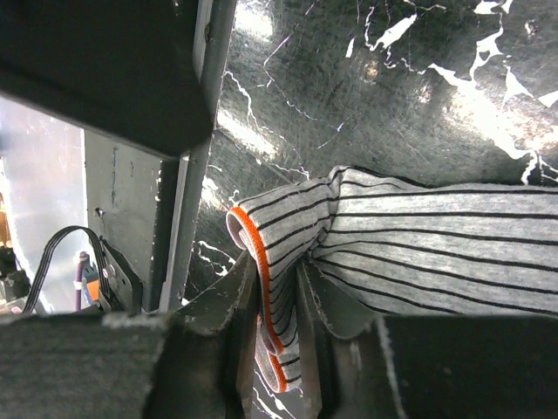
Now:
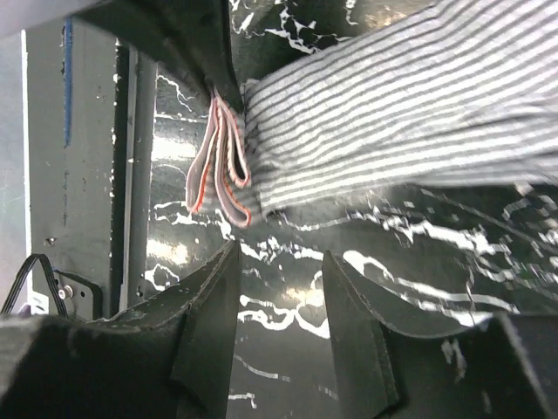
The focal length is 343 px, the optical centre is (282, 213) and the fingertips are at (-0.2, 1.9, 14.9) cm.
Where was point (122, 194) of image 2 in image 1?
[170, 199]
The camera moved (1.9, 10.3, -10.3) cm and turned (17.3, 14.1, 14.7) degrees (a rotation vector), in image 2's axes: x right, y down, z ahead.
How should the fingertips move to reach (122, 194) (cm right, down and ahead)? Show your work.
In image 1: (170, 199)
Lens distortion: small
With the camera's turn undone = (170, 199) rotated by (-17.3, -14.1, -14.7) degrees = (72, 356)
Parallax in y = 356 - 194 = 162 px
Pixels from centre = 356 - 213 = 143 px
Depth = (focal length * move down - pixels from centre * move ahead) / parallax = (343 * 10.3 - 143 * (-10.3)) / 162 = (3532.9 - (-1472.9)) / 162 = 5005.8 / 162 = 30.9 cm
Right of the camera = (x - centre x) * depth / focal length = (122 - 282) * 30.9 / 343 = -14.4 cm
Down from the camera = (y - centre y) * depth / focal length = (194 - 213) * 30.9 / 343 = -1.7 cm
Offset = (right, down, depth) - fingertips = (-14.4, -1.7, 30.9) - (-0.2, 1.9, 14.9) = (-14.2, -3.6, 16.0) cm
Between the fingers? no
